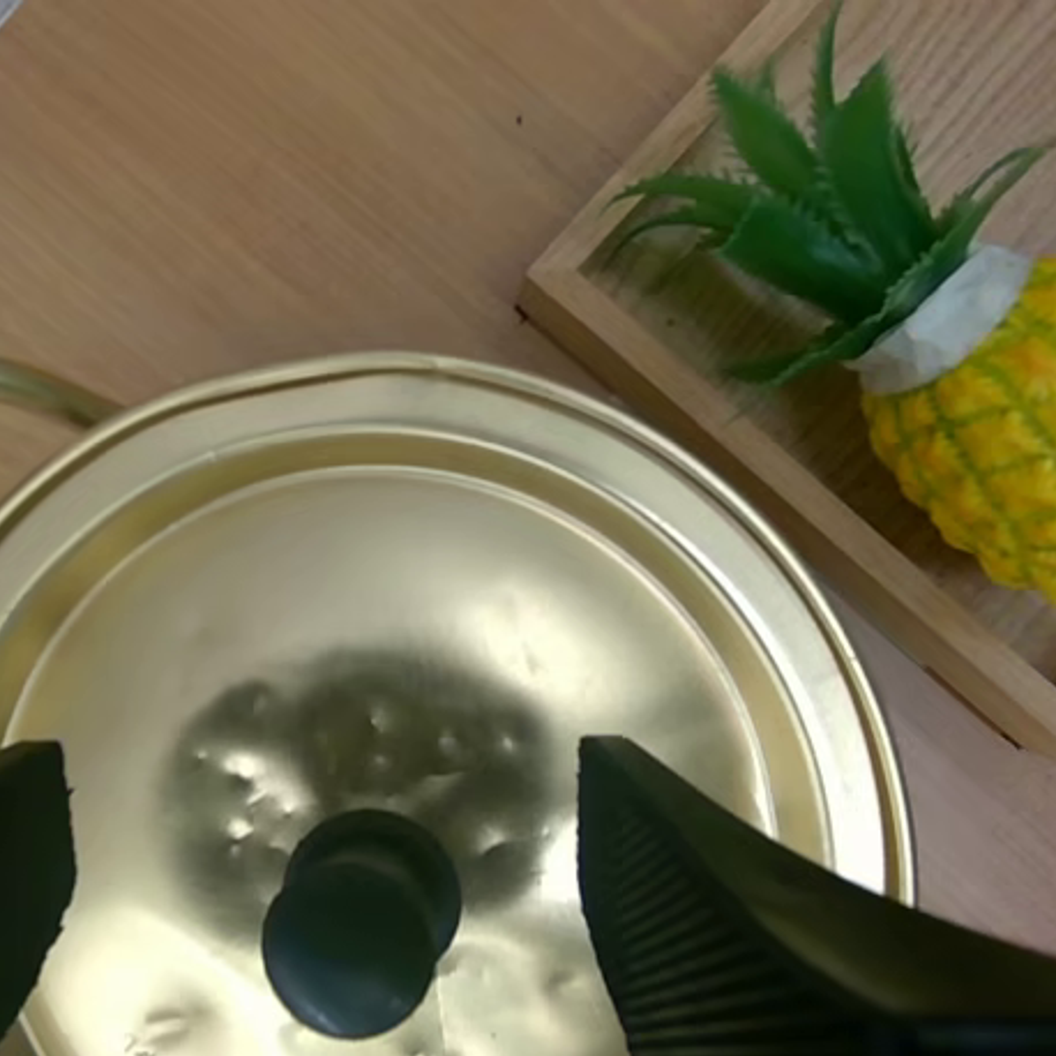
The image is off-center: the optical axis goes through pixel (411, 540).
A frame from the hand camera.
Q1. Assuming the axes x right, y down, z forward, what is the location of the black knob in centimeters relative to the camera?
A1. (-0.6, 4.9, 11.7)

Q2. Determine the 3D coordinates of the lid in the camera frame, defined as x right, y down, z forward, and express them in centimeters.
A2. (-1.7, 0.9, 14.7)

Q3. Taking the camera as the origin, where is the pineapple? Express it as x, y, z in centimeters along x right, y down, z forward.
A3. (10.2, -3.2, 15.6)

